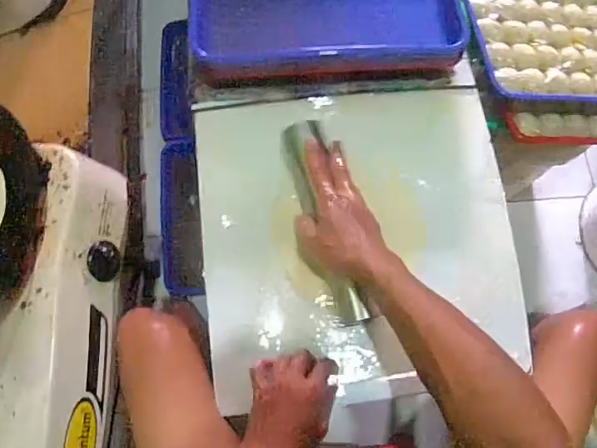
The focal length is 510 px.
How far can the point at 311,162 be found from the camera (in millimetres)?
583

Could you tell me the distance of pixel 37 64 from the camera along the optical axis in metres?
0.69

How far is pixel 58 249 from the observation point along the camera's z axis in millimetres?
542

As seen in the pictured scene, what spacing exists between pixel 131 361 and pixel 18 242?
196 mm

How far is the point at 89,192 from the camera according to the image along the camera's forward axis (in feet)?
1.91

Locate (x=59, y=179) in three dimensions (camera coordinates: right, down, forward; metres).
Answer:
(-0.282, -0.057, 0.564)

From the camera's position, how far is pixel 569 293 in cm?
104.7

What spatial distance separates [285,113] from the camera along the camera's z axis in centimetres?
66.7

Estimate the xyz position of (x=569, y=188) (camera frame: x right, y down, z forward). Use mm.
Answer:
(659, -96, 1119)

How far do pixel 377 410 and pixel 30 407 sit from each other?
0.71 m

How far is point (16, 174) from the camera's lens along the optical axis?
1.829ft

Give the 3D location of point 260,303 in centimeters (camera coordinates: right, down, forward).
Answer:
(-4.6, 9.5, 61.1)

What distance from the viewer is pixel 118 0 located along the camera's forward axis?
126.2 centimetres

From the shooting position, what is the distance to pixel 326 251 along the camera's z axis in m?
0.53
